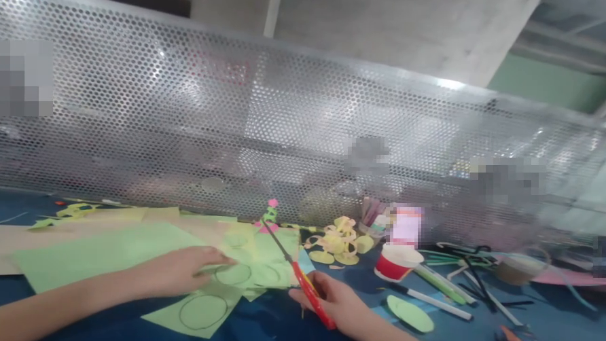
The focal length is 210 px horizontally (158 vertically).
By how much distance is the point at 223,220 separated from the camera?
1.596 feet

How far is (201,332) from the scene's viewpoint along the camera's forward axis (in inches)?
7.57

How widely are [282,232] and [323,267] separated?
0.14 metres

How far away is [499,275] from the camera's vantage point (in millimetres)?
489

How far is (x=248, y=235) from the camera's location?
0.44 m

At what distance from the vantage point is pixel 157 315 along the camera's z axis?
20.3 centimetres

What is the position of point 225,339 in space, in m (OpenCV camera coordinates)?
(-0.084, 0.245, 0.189)

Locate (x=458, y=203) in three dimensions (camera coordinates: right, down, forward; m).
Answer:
(0.747, 0.213, 1.062)

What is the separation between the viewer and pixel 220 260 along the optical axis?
0.28 metres

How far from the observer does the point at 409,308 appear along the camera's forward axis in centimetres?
30.2

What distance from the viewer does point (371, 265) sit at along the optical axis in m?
0.42

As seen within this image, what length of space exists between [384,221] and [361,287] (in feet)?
0.70

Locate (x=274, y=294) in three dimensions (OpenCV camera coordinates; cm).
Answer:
(-4.2, 24.4, 27.9)

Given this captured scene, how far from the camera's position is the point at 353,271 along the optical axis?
38.4cm
